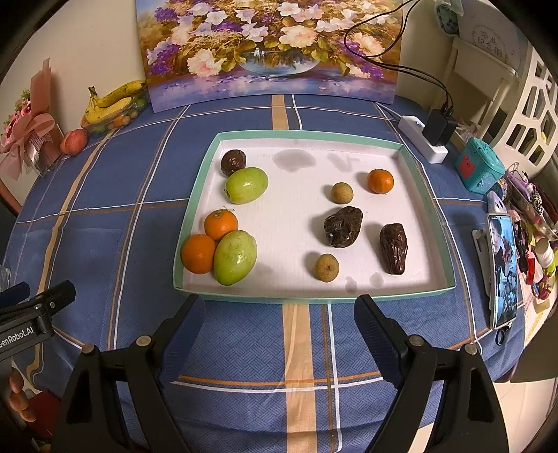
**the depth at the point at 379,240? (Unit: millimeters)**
225mm or so.

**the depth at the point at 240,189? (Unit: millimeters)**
221mm or so.

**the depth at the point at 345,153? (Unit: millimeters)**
293mm or so.

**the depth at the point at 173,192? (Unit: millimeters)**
263mm or so.

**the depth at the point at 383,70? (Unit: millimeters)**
326mm or so.

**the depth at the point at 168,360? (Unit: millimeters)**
63mm or so.

